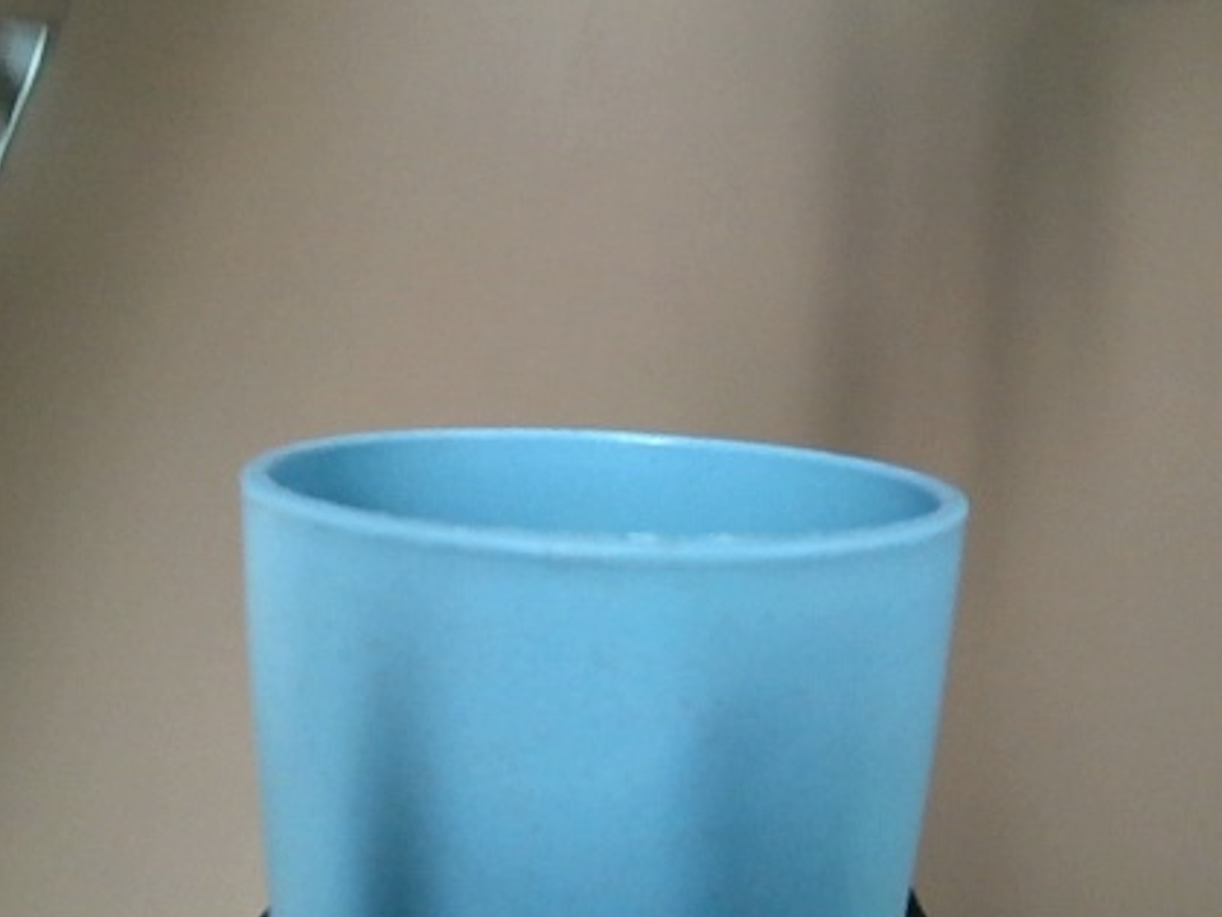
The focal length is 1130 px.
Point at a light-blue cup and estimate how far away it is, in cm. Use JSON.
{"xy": [600, 688], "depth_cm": 9.0}
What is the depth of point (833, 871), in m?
0.107
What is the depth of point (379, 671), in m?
0.093
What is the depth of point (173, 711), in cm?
46.5
